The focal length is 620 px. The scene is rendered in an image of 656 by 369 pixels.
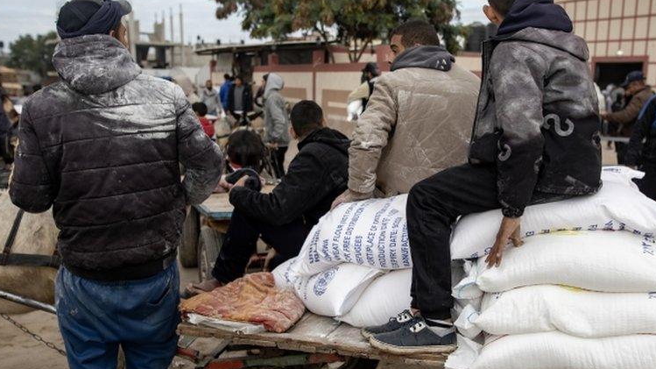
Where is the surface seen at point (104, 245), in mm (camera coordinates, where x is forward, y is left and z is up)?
(2664, 949, -261)

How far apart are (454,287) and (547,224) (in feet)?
1.56

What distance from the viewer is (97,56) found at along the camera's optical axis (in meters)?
2.59

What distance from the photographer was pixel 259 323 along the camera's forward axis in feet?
8.85

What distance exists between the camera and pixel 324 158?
3521 mm

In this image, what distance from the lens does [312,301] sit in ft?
9.61

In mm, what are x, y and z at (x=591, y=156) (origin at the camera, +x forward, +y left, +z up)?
(2466, -1069, 114)

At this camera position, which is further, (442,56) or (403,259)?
(442,56)

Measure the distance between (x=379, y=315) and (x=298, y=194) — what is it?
97cm

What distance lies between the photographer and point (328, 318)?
291 centimetres

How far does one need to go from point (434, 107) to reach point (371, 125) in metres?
0.35

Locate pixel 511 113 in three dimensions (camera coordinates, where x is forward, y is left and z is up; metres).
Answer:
(2.32, -0.69, 0.27)

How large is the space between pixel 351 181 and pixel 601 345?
4.60 feet

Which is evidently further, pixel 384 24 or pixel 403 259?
pixel 384 24

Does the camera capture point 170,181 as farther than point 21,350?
No

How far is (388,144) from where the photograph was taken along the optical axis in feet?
10.7

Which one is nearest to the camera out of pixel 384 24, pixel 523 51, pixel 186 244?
pixel 523 51

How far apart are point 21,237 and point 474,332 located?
265cm

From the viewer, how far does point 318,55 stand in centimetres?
1695

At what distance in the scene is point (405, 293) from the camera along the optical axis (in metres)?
2.78

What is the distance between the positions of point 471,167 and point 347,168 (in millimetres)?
1077

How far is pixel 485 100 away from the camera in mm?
2553

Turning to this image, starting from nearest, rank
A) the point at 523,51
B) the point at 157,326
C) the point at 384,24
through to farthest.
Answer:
1. the point at 523,51
2. the point at 157,326
3. the point at 384,24
